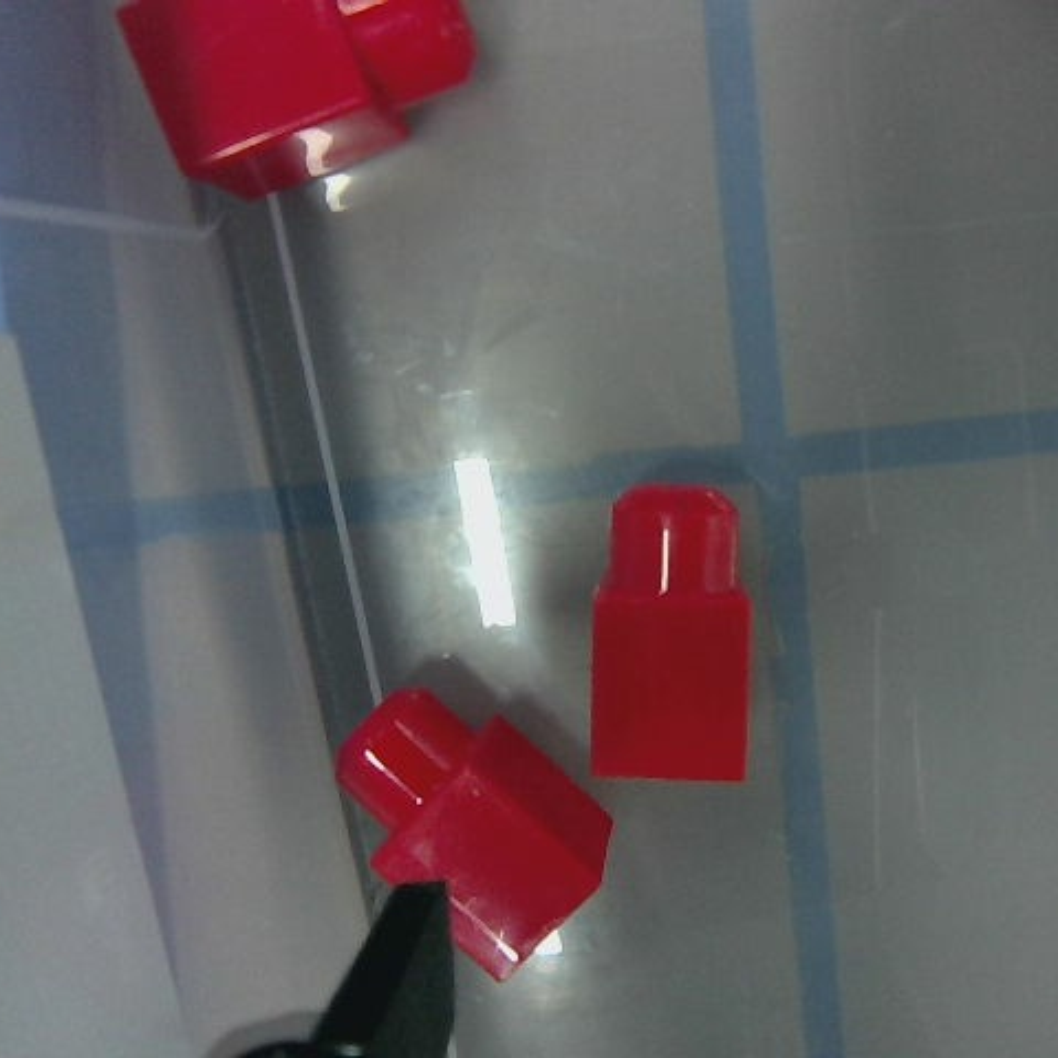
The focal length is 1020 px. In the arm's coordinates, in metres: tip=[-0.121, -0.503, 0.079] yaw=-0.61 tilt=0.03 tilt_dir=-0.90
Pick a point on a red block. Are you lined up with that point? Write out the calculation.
Red block: at (673, 616)
Where the gripper would land: (734, 796)
Gap right in the picture ≈ -0.011 m
Gap up in the picture ≈ 0.037 m
Picture right, in the arm's axes = (cos(yaw), sin(yaw)) = (cos(-0.61), sin(-0.61)) = (0.820, -0.573)
Picture up, in the arm's axes = (-sin(yaw), cos(yaw)) = (0.573, 0.820)
Move = gap right × picture right + gap up × picture up = -0.011 × (0.820, -0.573) + 0.037 × (0.573, 0.820) = (0.012, 0.037) m
Target = tip + move = (-0.121, -0.503) + (0.012, 0.037) = (-0.109, -0.466) m
Length of the move = √(0.012² + 0.037²) = 0.039 m
Lined up (within 0.02 m)? 0.039 ≥ 0.02, so no
